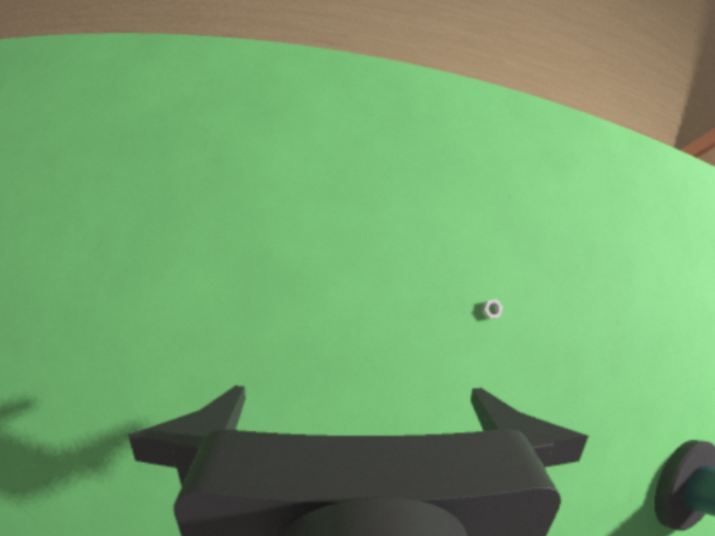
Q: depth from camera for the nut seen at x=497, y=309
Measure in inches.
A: 11.6 in
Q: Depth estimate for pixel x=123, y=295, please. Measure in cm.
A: 26.5 cm
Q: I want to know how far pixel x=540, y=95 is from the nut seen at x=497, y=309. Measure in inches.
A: 55.9 in
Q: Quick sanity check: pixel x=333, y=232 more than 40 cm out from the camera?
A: no
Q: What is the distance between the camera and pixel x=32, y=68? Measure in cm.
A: 29.0 cm
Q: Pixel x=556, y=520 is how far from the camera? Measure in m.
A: 0.270 m
